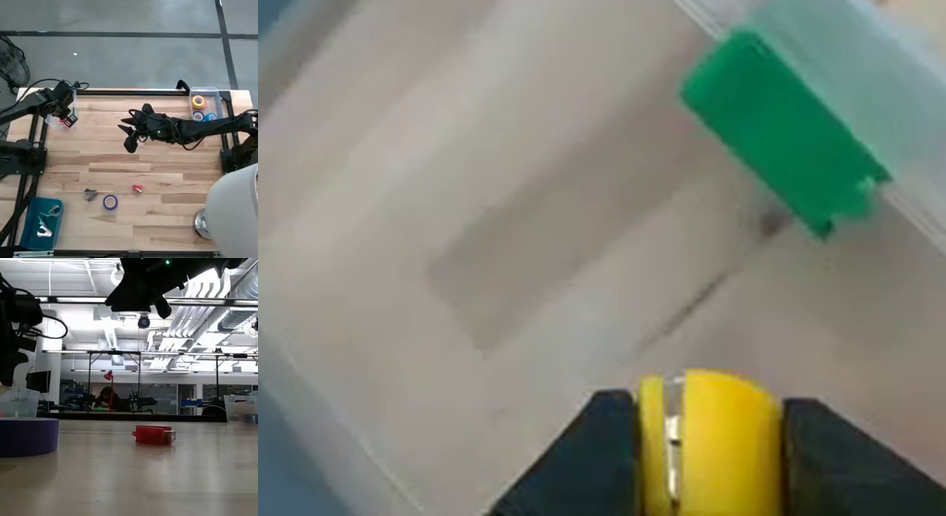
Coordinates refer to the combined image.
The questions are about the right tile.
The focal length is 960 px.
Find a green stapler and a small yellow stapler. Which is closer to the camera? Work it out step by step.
Green stapler: at (784, 130), depth ≈ 16.5 cm
Small yellow stapler: at (702, 491), depth ≈ 9.2 cm
Depths: 9.2 < 16.5
Closer to the camera: small yellow stapler
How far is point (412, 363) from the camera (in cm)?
21.3
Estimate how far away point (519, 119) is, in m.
0.204
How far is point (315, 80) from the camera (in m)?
0.218
